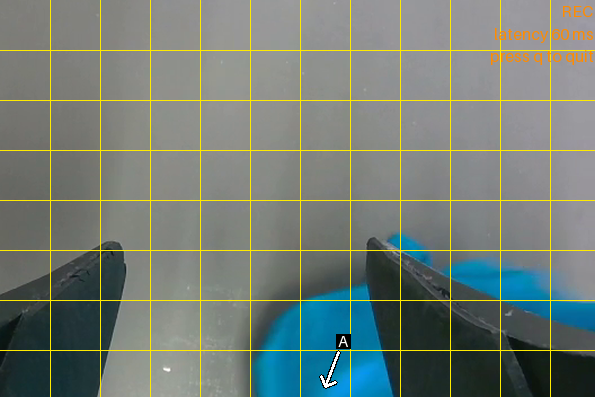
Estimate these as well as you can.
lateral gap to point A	Right: 5.0 cm
